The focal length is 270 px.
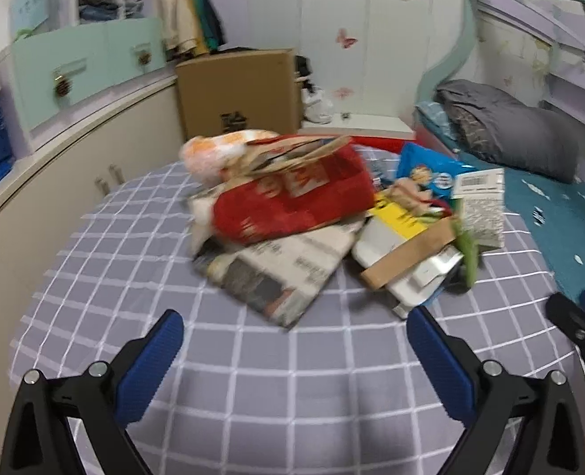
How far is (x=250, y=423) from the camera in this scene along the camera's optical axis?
0.454ft

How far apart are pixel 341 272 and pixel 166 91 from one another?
3.180ft

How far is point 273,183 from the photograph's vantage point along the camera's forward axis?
0.655ft

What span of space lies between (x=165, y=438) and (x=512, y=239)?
38.3cm

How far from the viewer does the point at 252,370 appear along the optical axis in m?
0.17

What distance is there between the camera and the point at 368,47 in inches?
51.38

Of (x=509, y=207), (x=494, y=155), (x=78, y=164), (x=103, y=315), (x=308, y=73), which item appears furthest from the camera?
(x=308, y=73)

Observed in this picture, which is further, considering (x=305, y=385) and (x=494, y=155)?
(x=494, y=155)

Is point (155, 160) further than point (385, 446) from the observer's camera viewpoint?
Yes

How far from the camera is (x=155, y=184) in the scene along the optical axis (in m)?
0.35

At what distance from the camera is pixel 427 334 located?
9.2 centimetres

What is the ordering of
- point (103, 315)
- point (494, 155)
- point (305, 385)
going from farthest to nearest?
point (494, 155) > point (103, 315) > point (305, 385)

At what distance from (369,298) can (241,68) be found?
3.141ft

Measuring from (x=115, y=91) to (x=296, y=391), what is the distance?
954mm

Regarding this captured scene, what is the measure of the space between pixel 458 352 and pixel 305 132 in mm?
1456

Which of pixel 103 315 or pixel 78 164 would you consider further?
pixel 78 164

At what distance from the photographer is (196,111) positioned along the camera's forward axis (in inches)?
37.27

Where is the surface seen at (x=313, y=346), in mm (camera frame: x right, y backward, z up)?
(14, -179, -76)

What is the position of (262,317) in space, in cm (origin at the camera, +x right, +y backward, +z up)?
(-2.3, -19.7, -6.0)

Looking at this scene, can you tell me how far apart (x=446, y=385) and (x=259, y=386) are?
121 mm

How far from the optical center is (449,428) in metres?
0.12

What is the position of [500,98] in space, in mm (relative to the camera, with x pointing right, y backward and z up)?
(1252, -1121, 832)

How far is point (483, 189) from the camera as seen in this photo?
0.22m
